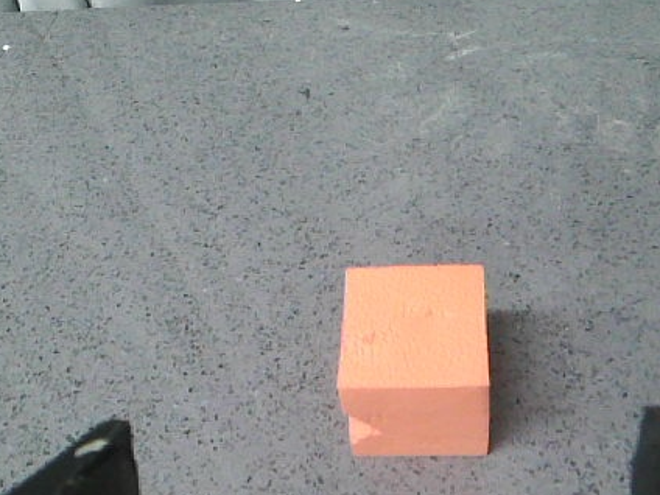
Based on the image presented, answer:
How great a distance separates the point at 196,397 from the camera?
0.369 m

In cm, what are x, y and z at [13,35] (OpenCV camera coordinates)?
(-23.4, -15.7, 59.5)

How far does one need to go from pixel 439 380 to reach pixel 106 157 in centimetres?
29.4

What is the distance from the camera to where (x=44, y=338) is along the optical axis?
0.406 metres

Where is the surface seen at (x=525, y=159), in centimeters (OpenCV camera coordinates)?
(11.4, -5.2, 44.3)

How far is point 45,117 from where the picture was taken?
0.526 metres

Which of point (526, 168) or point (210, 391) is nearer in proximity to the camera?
point (210, 391)

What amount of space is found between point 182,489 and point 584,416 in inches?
7.08

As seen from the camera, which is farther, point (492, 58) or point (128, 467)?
point (492, 58)

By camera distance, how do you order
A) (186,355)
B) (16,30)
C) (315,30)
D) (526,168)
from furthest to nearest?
(16,30)
(315,30)
(526,168)
(186,355)

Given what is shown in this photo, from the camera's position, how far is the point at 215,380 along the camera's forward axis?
0.375 m

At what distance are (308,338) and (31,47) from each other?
34.3cm

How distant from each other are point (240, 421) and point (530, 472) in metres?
0.133

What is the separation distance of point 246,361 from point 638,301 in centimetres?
19.5

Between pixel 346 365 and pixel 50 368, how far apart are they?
0.174 metres

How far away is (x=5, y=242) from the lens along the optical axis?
0.456 meters

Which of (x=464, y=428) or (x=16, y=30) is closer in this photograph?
(x=464, y=428)

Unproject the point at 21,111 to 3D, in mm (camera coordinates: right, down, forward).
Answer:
(-206, -91, 534)

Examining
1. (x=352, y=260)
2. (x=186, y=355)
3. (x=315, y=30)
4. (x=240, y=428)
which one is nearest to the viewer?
(x=240, y=428)

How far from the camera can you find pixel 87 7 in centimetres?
61.1

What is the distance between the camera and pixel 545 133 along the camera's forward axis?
456 mm

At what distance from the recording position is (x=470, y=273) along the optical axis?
0.318 m

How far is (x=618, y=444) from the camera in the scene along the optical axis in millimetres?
323
